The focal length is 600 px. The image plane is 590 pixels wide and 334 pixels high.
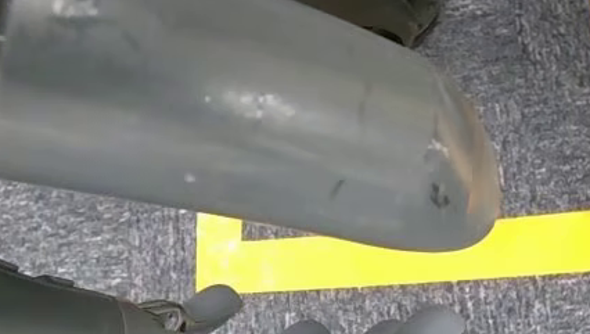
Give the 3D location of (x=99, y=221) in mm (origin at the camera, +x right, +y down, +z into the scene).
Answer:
(-288, 80, 882)

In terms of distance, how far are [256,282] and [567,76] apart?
45.6 centimetres

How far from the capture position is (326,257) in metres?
0.749

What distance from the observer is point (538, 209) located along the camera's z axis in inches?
26.49

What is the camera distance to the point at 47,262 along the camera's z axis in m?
0.893

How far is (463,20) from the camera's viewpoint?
2.517 ft

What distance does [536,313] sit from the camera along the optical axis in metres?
0.645

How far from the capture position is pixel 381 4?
0.292m

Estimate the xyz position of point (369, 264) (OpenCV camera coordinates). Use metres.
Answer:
(0.091, 0.119, 0.727)

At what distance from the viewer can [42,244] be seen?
90.6 cm

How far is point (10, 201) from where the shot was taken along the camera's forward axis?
94.9cm

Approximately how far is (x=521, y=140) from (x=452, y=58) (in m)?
0.141

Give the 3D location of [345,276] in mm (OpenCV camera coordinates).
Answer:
(63, 135, 733)

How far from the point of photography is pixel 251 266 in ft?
2.565
